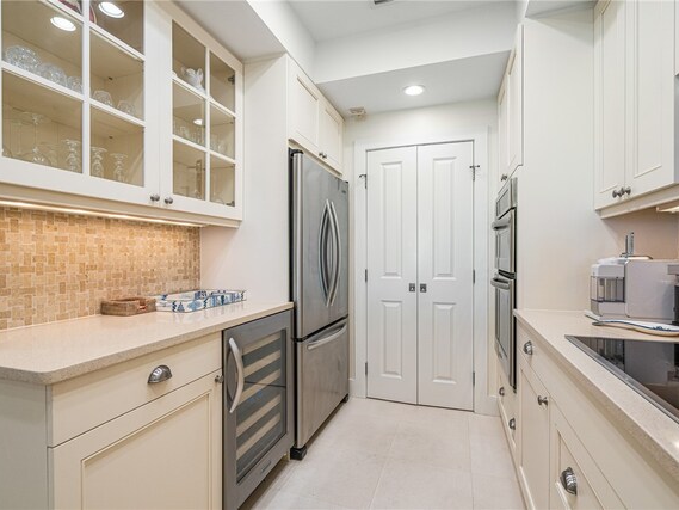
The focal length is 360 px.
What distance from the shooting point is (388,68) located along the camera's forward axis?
2.23 m

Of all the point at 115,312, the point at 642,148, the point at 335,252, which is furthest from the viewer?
the point at 335,252

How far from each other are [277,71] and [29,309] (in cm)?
168

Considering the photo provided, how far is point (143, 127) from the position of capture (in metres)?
1.49

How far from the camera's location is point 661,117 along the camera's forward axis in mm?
1197

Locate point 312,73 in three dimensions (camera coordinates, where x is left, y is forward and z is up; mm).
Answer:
(184, 2379, 1211)

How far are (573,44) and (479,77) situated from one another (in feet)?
2.02

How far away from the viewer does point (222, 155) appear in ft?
6.54

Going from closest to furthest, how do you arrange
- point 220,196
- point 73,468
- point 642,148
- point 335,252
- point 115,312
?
point 73,468, point 642,148, point 115,312, point 220,196, point 335,252

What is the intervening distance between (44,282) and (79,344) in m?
0.51

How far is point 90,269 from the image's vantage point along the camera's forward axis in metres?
1.58

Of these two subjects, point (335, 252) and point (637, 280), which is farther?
point (335, 252)

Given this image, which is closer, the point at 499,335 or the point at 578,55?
the point at 578,55

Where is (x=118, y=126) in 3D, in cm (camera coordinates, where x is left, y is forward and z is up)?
(88, 141, 51)

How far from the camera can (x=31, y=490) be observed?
2.90 ft

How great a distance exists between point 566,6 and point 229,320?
2134mm

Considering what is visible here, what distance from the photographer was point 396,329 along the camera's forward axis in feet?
9.34

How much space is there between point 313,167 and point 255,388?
4.24ft

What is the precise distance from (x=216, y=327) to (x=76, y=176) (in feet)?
2.37

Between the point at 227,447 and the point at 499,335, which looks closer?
the point at 227,447

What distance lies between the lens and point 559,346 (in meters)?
1.13

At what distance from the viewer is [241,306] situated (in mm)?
1857

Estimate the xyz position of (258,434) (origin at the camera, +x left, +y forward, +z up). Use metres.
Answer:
(0.40, 1.74, -0.87)
